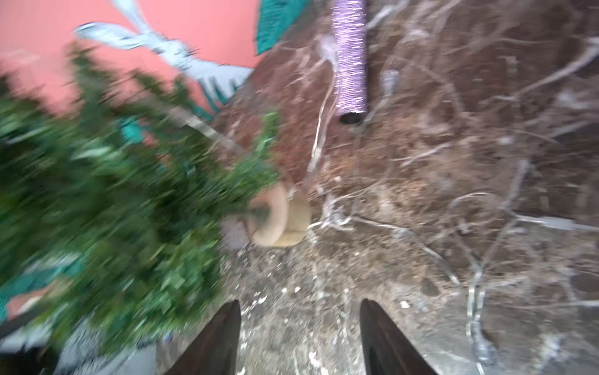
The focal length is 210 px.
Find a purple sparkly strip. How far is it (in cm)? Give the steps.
Pixel: (356, 42)
Edges: (338, 57), (366, 57)
Span in the image = 366 - 338 = 28 px
Real span ≈ 3.5 cm
Distance from the camera = focal length × real span / span in the image = 210 × 3.5 / 28 = 26.2 cm
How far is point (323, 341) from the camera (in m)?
0.271
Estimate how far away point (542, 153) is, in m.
0.166
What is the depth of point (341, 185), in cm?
28.7
